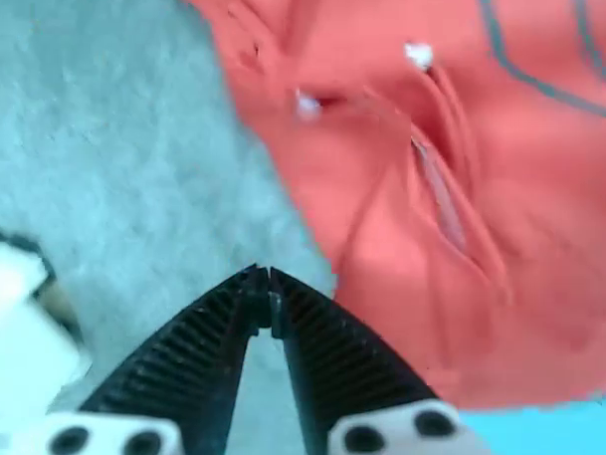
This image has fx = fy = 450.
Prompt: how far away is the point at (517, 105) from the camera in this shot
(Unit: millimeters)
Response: 139

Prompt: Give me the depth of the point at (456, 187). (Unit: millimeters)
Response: 150

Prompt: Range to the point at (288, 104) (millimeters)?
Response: 151

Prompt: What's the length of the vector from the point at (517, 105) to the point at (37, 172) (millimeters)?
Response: 182

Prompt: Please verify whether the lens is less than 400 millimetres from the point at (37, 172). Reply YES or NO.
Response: YES

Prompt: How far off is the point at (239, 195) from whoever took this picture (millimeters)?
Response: 175

